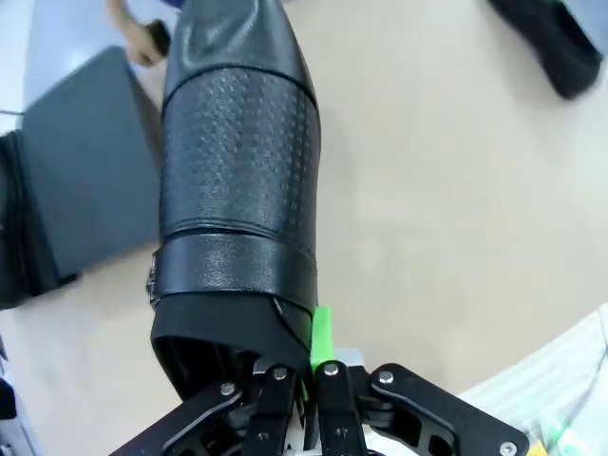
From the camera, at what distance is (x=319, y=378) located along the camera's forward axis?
0.338ft

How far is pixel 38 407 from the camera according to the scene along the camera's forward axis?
16.89 inches

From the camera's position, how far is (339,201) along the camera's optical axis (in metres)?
0.409

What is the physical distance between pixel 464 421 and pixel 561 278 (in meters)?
0.410

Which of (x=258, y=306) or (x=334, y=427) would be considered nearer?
(x=334, y=427)

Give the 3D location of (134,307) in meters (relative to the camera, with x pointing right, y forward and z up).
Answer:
(-0.236, 0.425, -0.102)

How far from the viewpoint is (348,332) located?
15.42 inches

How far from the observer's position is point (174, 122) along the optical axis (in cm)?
13.0

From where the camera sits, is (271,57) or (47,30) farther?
(47,30)

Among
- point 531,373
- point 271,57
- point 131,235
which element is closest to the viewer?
point 271,57

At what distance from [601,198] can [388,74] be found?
36.0 centimetres

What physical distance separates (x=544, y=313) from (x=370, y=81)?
1.247 ft

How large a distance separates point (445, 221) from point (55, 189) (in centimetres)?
49.5

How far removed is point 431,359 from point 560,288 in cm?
20.1

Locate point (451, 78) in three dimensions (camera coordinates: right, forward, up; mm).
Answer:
(196, 407, 210)

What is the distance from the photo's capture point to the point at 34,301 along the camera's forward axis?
44.9cm

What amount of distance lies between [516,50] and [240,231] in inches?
20.42

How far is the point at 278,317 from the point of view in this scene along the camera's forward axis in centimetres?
11.3

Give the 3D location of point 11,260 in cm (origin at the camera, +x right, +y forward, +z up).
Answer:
(-40.1, 34.5, -3.8)

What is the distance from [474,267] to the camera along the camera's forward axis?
0.382m

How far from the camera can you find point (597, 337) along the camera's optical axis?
461 mm

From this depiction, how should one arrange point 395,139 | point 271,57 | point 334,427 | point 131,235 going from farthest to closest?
point 395,139
point 131,235
point 271,57
point 334,427

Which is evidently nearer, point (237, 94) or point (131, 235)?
point (237, 94)
